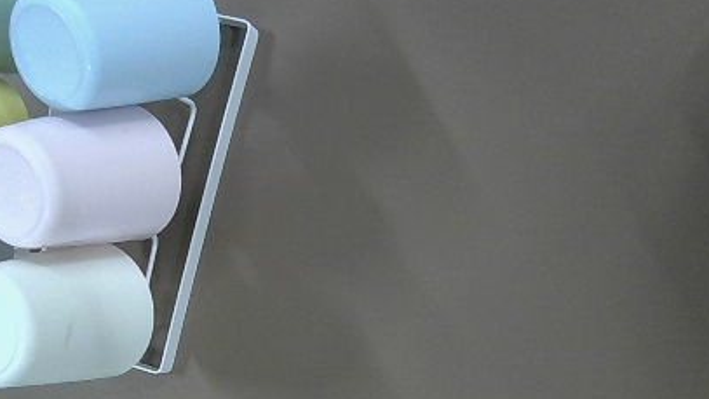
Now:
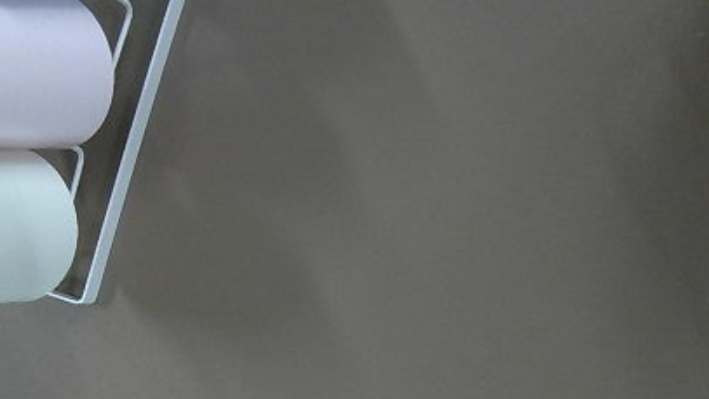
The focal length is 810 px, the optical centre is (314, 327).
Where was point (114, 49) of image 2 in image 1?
[180, 147]
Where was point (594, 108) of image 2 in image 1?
[622, 177]
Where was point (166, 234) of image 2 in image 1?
[233, 307]
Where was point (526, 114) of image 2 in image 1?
[558, 185]
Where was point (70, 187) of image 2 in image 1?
[146, 272]
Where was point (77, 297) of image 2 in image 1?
[156, 367]
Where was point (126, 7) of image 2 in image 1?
[190, 106]
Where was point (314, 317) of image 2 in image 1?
[369, 379]
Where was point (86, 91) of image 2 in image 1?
[157, 191]
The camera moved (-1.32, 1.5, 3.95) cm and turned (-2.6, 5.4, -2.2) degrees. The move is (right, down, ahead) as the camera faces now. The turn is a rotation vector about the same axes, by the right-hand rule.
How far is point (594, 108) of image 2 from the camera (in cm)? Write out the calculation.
In image 1: (622, 177)
Lens distortion: small
Without the rotation = (622, 177) rotated by (2.6, -5.4, 2.2) degrees = (546, 154)
Parallax in x = 546 - 594 = -48 px
Pixels from centre = 546 - 314 = 232 px
Depth = (focal length * move right - pixels from centre * move ahead) / parallax = (810 * (-1.32) - 232 * 3.95) / (-48) = (-1069.2 - 916.4) / (-48) = -1985.6 / (-48) = 41.4 cm
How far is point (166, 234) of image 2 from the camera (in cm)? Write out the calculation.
In image 1: (233, 307)
Lens distortion: small
Without the rotation = (233, 307) rotated by (2.6, -5.4, 2.2) degrees = (156, 265)
Parallax in y = 265 - 234 = 31 px
Pixels from centre = 265 - 327 = -62 px
Depth = (focal length * move down - pixels from centre * move ahead) / parallax = (810 * 1.5 - (-62) * 3.95) / 31 = (1215 - (-244.9)) / 31 = 1459.9 / 31 = 47.1 cm
